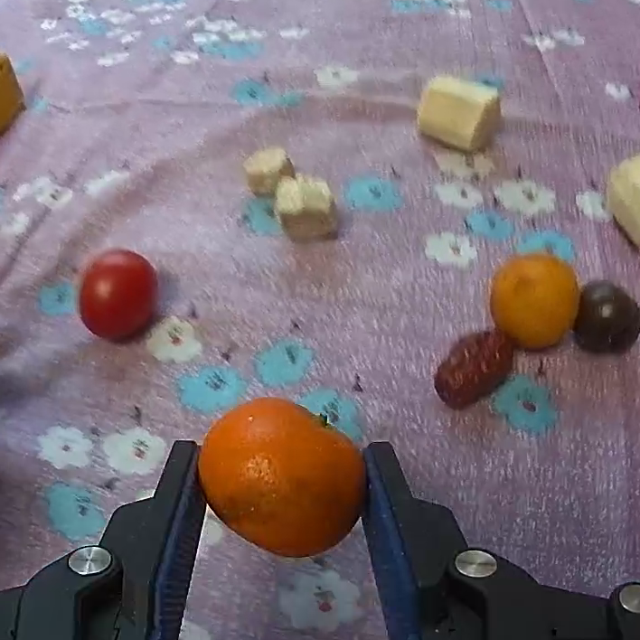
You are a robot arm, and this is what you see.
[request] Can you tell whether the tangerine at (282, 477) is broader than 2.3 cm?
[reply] yes
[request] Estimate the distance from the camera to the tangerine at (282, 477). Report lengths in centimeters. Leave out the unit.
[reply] 9.7
